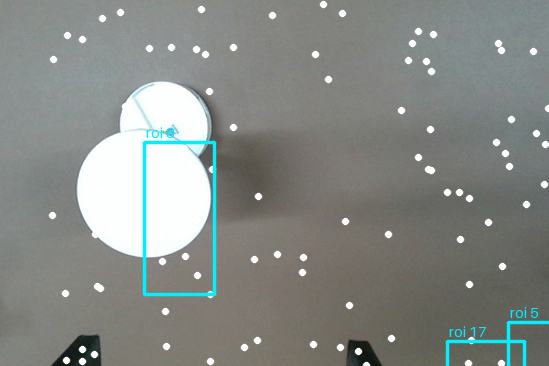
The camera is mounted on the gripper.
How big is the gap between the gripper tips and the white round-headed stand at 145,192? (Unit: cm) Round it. about 23cm
